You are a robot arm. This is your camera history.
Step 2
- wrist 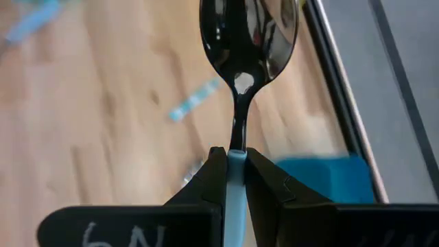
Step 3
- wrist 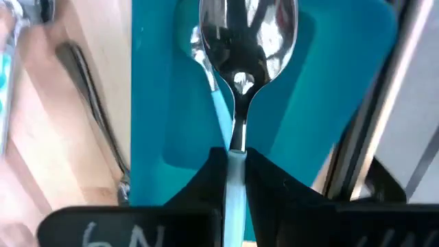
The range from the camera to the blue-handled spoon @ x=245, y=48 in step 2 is 10 cm.
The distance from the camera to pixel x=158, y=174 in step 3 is 23 cm.
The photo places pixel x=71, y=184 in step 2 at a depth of 30 cm.
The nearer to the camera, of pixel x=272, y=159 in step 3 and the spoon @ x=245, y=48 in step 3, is the spoon @ x=245, y=48 in step 3.
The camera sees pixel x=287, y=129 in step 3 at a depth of 20 cm.
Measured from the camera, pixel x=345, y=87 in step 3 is 19 cm away.
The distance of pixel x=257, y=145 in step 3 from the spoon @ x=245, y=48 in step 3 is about 13 cm.
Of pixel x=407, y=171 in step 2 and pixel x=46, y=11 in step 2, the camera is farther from pixel x=407, y=171 in step 2.
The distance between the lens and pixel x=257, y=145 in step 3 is 22 cm.
